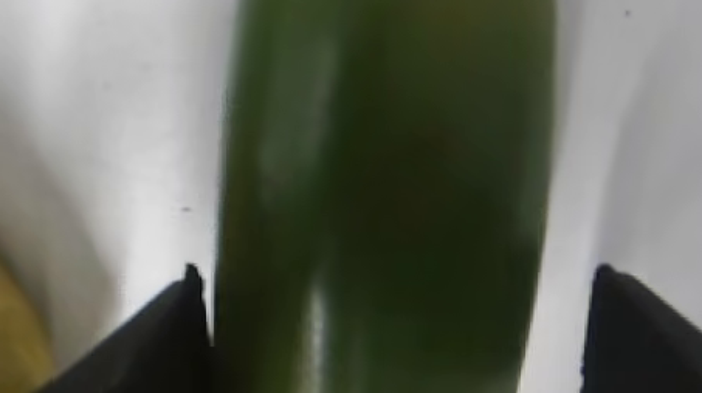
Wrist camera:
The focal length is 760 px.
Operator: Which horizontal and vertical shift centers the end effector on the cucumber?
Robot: 0.1cm to the left, 3.6cm up
